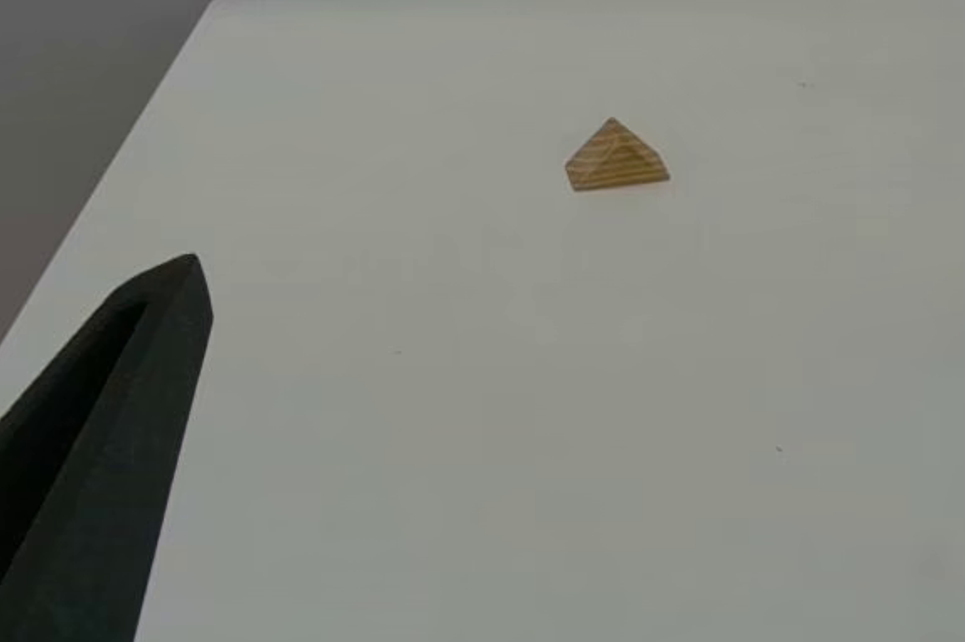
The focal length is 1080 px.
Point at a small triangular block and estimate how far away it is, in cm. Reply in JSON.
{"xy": [612, 164], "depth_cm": 52.5}
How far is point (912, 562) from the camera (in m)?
0.352
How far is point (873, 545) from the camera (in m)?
0.358
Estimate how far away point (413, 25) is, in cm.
66.9
